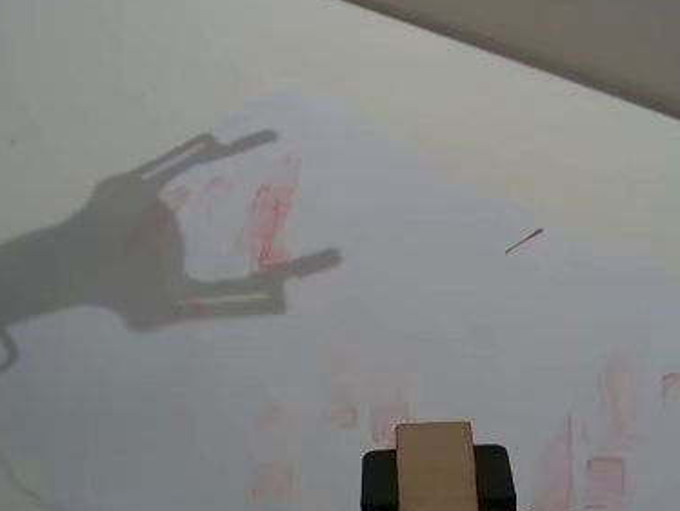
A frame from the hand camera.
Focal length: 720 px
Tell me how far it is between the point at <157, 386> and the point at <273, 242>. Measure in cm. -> 7.5 cm
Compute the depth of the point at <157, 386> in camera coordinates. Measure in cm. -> 26.9 cm
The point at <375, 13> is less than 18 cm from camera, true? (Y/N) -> N
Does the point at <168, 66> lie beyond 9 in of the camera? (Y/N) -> Y
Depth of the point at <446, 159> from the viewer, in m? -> 0.325 m
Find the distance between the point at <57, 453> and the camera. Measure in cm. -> 25.8 cm
